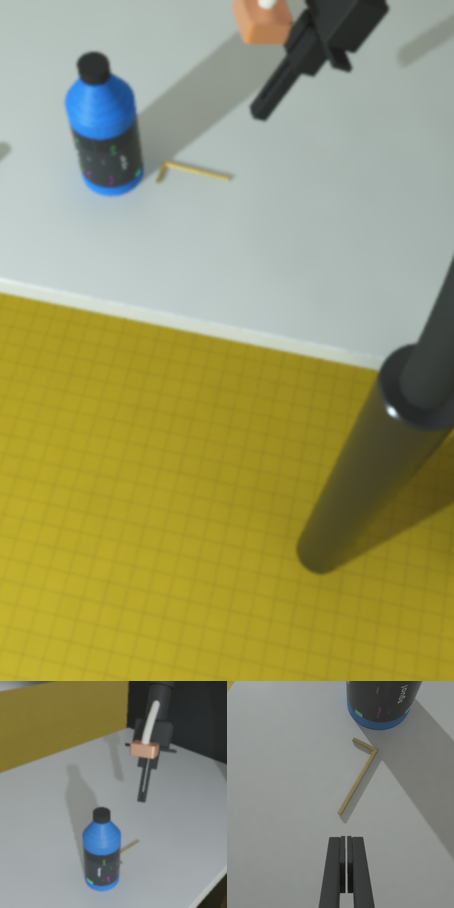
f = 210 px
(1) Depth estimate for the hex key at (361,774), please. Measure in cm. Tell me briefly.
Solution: 20.3 centimeters from the camera.
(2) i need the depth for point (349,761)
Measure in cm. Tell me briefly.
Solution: Around 21.1 centimeters.
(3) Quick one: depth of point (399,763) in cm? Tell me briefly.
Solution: 20.8 centimeters.
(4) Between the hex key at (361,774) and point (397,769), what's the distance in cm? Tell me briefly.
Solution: My estimate is 3.7 centimeters.
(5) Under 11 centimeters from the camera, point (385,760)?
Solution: no
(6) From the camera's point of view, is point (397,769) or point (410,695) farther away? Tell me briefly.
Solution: I'd go with point (397,769).
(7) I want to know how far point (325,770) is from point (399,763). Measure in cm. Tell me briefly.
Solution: ~7.4 centimeters
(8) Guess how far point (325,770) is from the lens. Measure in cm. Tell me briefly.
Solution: Close to 21.1 centimeters.
